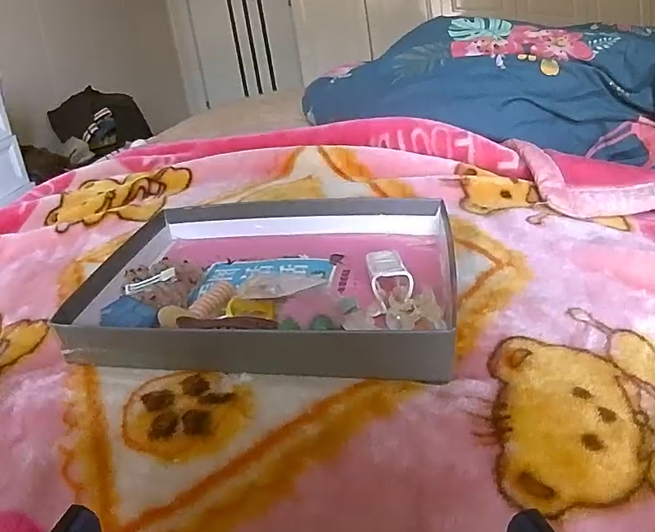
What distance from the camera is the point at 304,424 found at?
0.914 ft

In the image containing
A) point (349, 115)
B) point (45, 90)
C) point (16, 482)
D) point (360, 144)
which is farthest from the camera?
point (45, 90)

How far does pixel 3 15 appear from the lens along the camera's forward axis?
172.0 centimetres

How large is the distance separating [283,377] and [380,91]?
22.95 inches

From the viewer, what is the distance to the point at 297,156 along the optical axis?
717mm

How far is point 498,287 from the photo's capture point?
1.297 feet

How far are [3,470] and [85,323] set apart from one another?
16.1 cm

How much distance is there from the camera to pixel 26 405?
0.315m

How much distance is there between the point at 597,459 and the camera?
22.5 cm

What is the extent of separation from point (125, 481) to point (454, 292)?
0.812ft

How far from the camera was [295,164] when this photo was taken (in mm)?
714

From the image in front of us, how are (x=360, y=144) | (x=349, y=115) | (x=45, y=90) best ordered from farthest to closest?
(x=45, y=90)
(x=349, y=115)
(x=360, y=144)

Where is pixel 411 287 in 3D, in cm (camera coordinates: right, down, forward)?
(5.7, 1.3, 33.8)

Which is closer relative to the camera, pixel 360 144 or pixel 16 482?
pixel 16 482

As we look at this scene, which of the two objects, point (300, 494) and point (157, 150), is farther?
point (157, 150)

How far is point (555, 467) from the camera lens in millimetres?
228

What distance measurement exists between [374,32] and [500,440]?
8.892 ft

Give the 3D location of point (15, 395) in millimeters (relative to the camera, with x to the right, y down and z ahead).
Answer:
(-248, 91, 331)

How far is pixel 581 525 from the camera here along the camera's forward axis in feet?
0.629

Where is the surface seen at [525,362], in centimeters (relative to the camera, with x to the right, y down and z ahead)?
(13.4, 6.0, 31.3)

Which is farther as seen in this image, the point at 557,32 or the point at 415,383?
the point at 557,32

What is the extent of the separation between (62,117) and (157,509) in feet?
7.877

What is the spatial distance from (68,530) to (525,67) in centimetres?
72.9
